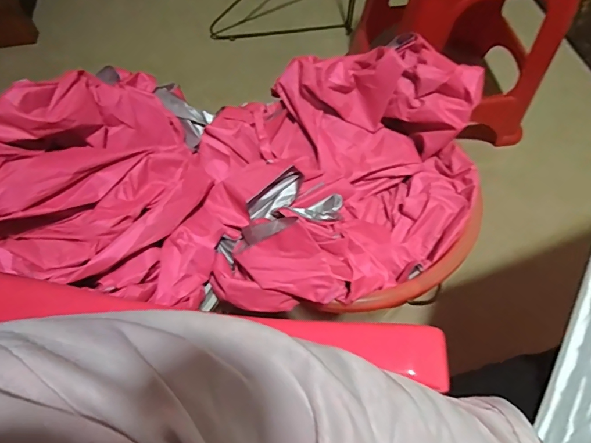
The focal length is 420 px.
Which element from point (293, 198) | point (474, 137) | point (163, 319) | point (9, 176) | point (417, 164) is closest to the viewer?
point (163, 319)

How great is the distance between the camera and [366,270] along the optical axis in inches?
23.84

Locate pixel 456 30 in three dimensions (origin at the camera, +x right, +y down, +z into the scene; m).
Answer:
(0.417, -0.501, 1.129)

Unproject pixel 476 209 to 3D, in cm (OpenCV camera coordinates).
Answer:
(24.6, -1.8, 60.9)

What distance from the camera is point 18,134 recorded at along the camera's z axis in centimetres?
47.5

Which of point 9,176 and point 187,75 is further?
point 187,75

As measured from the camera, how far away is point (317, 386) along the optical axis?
285 mm

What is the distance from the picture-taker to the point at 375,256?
61.2cm

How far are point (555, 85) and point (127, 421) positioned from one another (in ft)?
4.30

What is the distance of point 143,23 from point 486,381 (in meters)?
1.48

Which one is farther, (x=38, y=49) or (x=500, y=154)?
(x=38, y=49)

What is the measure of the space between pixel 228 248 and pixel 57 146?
26.1cm

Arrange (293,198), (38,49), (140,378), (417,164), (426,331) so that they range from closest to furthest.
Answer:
1. (140,378)
2. (426,331)
3. (293,198)
4. (417,164)
5. (38,49)

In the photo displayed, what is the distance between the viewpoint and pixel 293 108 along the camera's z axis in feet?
2.11

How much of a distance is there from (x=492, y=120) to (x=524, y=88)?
0.293 ft

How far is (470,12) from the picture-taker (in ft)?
3.58

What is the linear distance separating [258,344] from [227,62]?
3.772 ft

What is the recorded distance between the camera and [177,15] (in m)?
1.41

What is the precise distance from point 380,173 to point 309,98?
0.528ft

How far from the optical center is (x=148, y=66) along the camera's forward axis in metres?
1.41

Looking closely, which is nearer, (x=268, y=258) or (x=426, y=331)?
(x=426, y=331)

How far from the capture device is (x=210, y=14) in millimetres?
1423

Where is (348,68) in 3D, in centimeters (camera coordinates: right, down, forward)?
(7.8, -23.2, 64.1)
